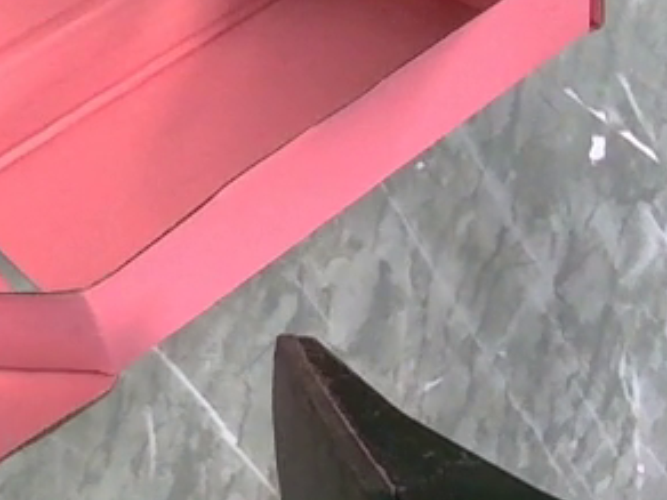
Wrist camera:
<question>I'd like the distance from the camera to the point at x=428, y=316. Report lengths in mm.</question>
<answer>295 millimetres or so.</answer>
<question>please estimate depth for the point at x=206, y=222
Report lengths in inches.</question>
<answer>I'd say 6.4 inches.</answer>
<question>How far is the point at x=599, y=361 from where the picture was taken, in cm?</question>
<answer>Maybe 32.6 centimetres.</answer>
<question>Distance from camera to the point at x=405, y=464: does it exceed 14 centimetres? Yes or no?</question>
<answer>No.</answer>
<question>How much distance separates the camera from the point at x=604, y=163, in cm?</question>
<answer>Looks like 31.6 centimetres.</answer>
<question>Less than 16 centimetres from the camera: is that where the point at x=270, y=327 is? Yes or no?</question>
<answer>No.</answer>
